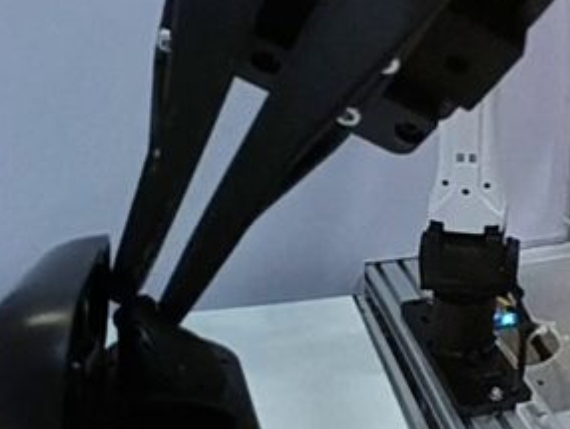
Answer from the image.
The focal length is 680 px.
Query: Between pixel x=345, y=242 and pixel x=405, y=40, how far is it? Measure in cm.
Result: 71.0 cm
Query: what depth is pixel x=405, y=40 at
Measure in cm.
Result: 11.3 cm
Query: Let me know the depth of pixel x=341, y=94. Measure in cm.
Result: 11.3 cm
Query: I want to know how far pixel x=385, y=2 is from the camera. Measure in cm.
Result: 11.1 cm
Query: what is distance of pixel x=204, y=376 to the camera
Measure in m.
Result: 0.102 m
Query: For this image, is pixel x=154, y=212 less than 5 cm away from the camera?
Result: no
